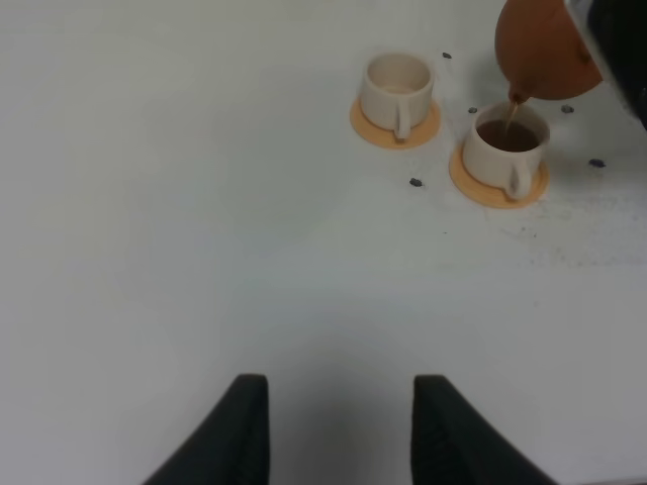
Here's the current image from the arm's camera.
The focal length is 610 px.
How far away from the viewer does the orange saucer @ (376, 123) sit, in cm? Tell me briefly.
The camera is 51.6 cm from the orange saucer @ (376, 123).
How far is the surface at (29, 156) from the brown teapot @ (541, 52), in cm? Tell me briefly.
That's roughly 40.5 cm.
Where along the depth axis is the surface at (325, 57), counting from the camera, in cm? Tell me briefly.
The camera is 59.7 cm from the surface at (325, 57).
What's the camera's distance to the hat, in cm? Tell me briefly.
I can't tell, because I don't see any hat.
